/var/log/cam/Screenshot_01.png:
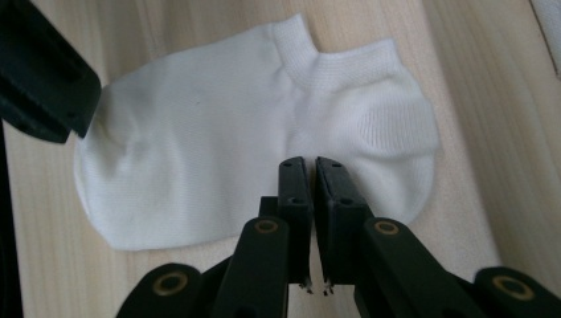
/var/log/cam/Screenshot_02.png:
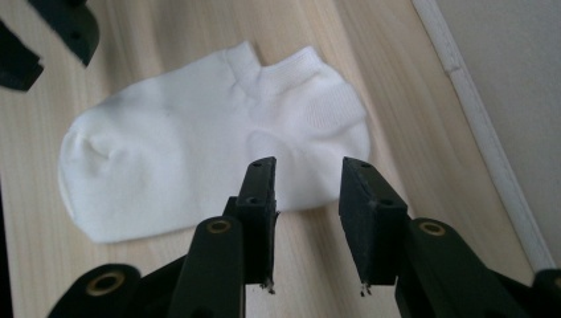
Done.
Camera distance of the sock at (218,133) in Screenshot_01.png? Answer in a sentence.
The depth of the sock at (218,133) in Screenshot_01.png is 4.9 inches.

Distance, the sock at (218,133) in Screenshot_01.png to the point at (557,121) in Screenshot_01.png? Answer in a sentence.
Taking depth into account, the sock at (218,133) in Screenshot_01.png and the point at (557,121) in Screenshot_01.png are 5.2 inches apart.

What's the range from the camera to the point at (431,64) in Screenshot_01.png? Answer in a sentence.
Relative to the camera, the point at (431,64) in Screenshot_01.png sits at a depth of 4.5 inches.

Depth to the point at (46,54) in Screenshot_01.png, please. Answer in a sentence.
The photo places the point at (46,54) in Screenshot_01.png at a depth of 3.7 inches.

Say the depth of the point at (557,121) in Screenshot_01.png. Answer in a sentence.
The photo places the point at (557,121) in Screenshot_01.png at a depth of 4.2 inches.

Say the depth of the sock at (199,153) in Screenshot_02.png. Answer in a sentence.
The sock at (199,153) in Screenshot_02.png appears at a camera distance of 5.8 inches.

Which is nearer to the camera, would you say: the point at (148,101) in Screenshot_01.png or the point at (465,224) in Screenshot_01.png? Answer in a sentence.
Depth-wise, of the point at (148,101) in Screenshot_01.png and the point at (465,224) in Screenshot_01.png, the nearer is the point at (465,224) in Screenshot_01.png.

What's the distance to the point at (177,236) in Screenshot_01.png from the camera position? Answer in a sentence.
Measured from the camera, the point at (177,236) in Screenshot_01.png is 4.9 inches away.

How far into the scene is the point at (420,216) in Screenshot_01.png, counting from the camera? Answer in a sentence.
The z-distance from the camera to the point at (420,216) in Screenshot_01.png is 4.4 inches.

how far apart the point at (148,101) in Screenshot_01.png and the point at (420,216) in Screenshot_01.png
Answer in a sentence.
The distance separating the point at (148,101) in Screenshot_01.png and the point at (420,216) in Screenshot_01.png is roughly 5.0 inches.

